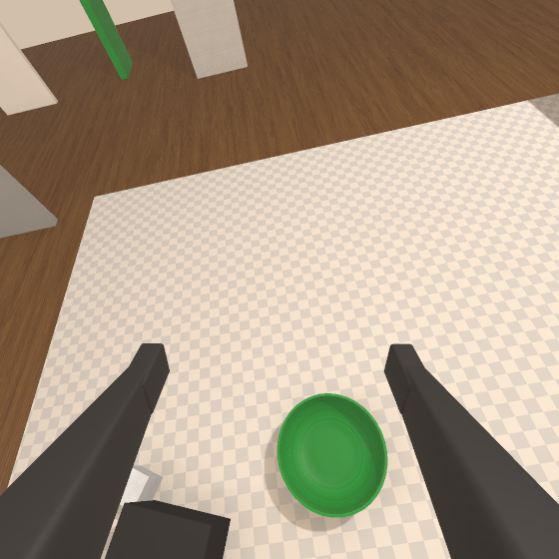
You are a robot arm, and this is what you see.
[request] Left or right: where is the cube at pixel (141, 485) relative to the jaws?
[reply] Left
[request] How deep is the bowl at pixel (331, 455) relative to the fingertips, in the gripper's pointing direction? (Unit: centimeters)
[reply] About 13.3 centimeters
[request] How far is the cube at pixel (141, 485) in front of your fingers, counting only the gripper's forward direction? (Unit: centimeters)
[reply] About 10.9 centimeters
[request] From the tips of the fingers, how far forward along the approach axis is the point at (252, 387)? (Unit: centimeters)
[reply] About 21.8 centimeters
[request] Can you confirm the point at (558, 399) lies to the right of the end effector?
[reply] Yep
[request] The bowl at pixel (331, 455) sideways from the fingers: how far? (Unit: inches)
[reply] Right by 2.5 inches
